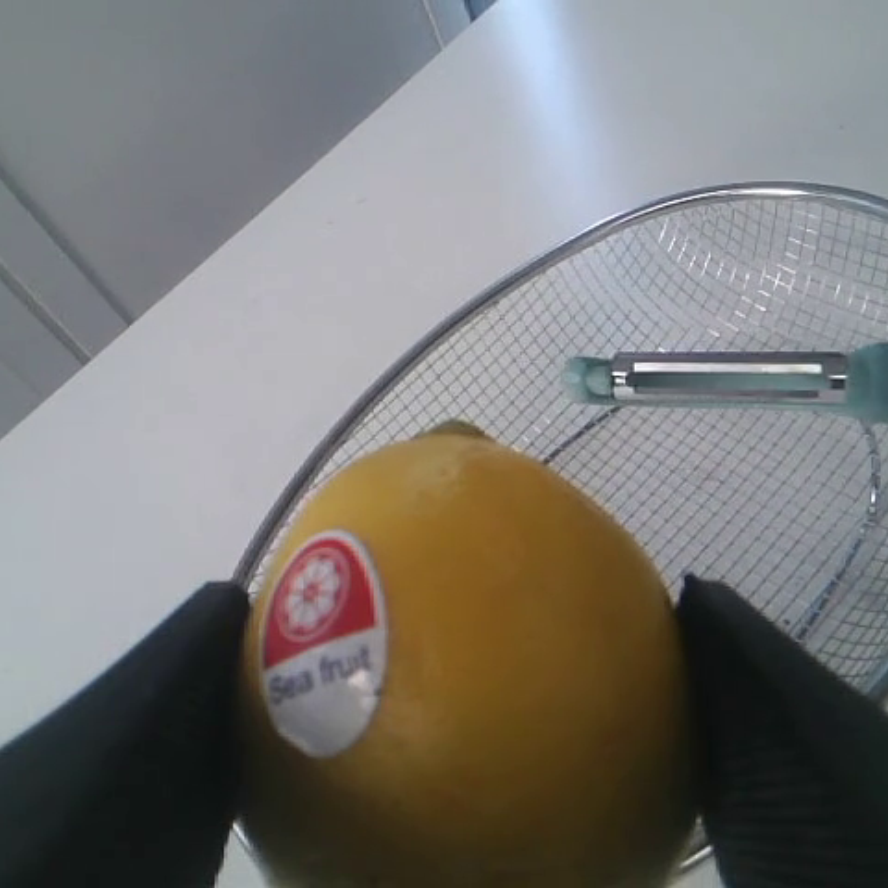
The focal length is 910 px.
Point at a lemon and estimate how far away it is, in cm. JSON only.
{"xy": [498, 735], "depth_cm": 8.8}
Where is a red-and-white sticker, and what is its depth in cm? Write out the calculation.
Position in the image: (320, 639)
Endpoints: (322, 533), (322, 755)
Size in the image = 755 - 533 = 222 px
Actual size: about 2.3 cm
Depth = focal length * actual size / size in the image = 910 * 2.3 / 222 = 9.4 cm
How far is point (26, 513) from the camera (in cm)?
49.8
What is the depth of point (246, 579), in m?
0.330
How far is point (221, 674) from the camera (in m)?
0.103
